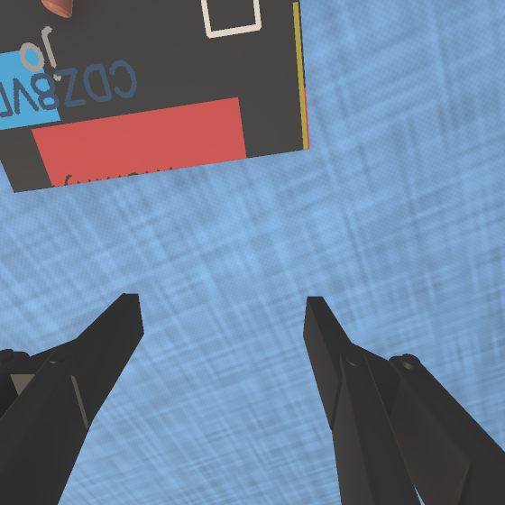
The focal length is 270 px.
What's the z-distance of pixel (96, 100) from the camera, in m? Number only.

0.108

sideways move needed to align with pixel (207, 389), in m? Number only. Use signs: + is right.

-0.016

Relative to my fingertips, how far to the side is pixel (415, 65), in m? Number only. Positive means right.

0.082

How far forward until the jaws are level with pixel (207, 389), in m? Number only.

0.032

Based on the hand-eye camera, up or down to aim at pixel (415, 65)?

up

Please say if pixel (96, 100) is on the left or right of the tool.

left

